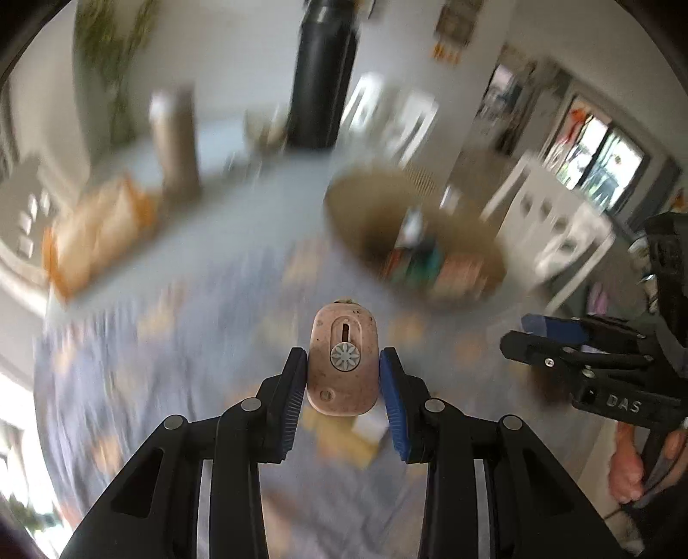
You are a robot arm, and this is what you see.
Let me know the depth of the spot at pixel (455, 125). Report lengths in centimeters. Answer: 127.4
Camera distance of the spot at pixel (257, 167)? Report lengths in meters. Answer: 0.466
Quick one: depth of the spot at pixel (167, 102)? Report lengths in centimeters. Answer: 22.9
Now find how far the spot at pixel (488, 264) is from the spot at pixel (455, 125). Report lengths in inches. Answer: 55.8
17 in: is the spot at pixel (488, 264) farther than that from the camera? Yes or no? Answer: No
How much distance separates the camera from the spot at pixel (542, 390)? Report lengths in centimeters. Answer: 27.2
